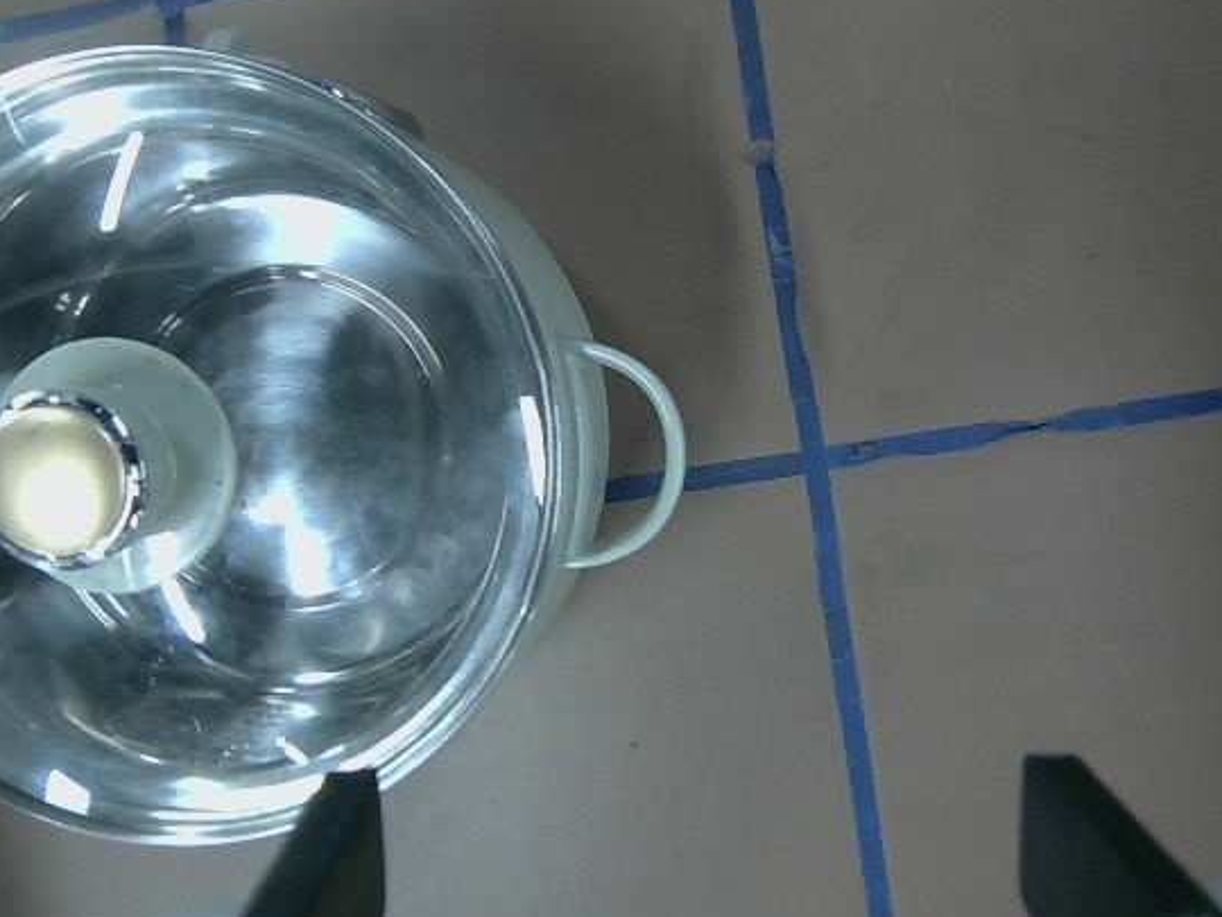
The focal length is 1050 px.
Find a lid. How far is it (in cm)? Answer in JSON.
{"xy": [200, 207], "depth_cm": 38.4}
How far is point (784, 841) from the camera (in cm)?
44.4
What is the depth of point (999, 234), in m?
0.427
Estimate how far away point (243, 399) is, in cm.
40.7
